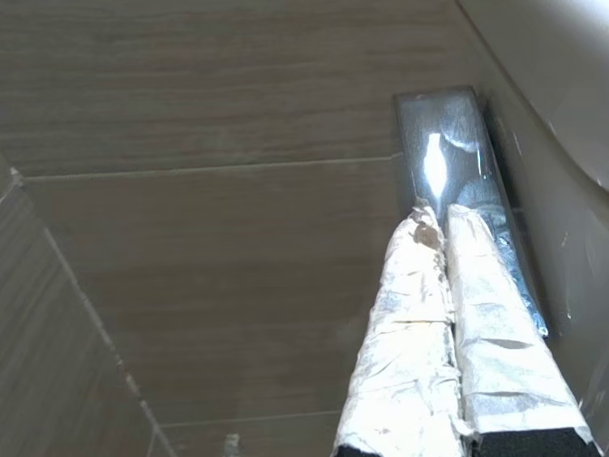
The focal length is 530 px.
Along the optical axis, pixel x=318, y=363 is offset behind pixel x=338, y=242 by 9 cm.
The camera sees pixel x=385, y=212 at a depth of 41 cm.
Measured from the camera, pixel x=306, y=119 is 36 cm away.
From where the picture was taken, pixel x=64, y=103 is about 35 cm away.
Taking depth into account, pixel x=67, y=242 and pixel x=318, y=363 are 25 cm apart.
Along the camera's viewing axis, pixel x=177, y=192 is 40 cm out.
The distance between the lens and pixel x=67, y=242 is 42 cm.
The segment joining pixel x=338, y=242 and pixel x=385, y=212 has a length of 5 cm.
